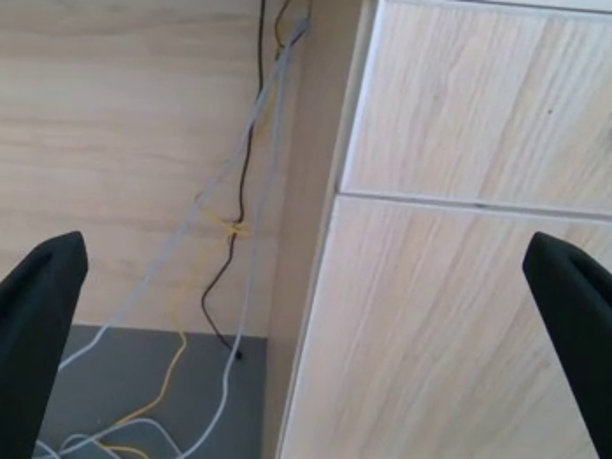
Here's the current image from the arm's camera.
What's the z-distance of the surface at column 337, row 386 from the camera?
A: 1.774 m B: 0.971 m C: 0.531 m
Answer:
C
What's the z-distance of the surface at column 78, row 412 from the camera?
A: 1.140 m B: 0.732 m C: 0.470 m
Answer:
A
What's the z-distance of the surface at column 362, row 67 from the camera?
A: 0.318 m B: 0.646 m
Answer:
A
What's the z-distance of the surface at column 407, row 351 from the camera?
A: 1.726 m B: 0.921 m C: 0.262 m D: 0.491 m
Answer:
D
